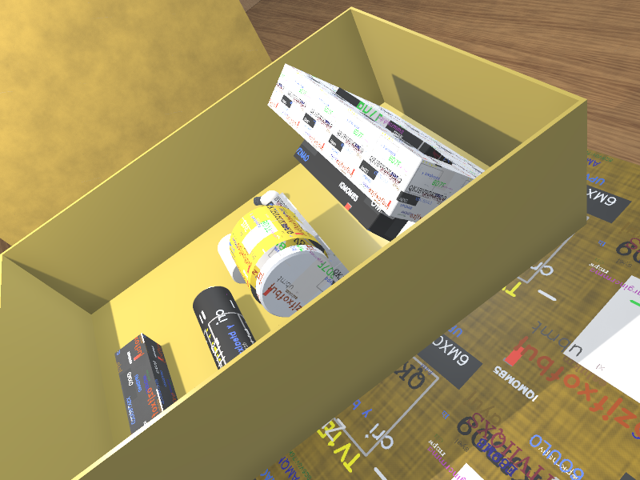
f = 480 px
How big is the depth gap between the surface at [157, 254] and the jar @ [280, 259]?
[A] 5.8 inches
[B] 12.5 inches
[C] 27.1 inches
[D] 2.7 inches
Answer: [B]
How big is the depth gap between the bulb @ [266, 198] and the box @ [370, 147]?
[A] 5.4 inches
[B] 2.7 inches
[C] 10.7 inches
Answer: [C]
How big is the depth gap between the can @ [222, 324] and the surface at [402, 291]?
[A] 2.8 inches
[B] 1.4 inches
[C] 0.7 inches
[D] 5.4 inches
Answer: [D]
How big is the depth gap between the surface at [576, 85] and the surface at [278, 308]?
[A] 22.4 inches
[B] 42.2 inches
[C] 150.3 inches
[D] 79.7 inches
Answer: [B]
